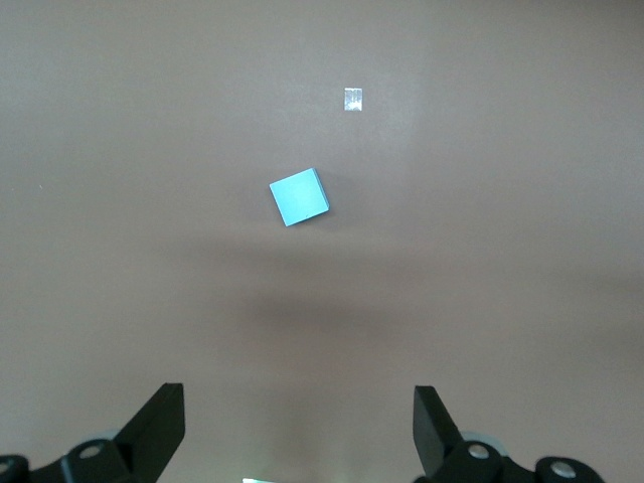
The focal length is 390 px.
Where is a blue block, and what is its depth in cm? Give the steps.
Location: (300, 198)
Opposite edges: (278, 205), (322, 188)
Span in pixels = √((322 - 278)² + (205 - 188)²) = 47 px
True span ≈ 6.4 cm
Depth = focal length × true span / span in pixels = 390 × 6.4 / 47 = 53.1 cm
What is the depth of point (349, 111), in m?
0.548
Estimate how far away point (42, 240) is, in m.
0.595
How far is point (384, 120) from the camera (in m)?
0.549
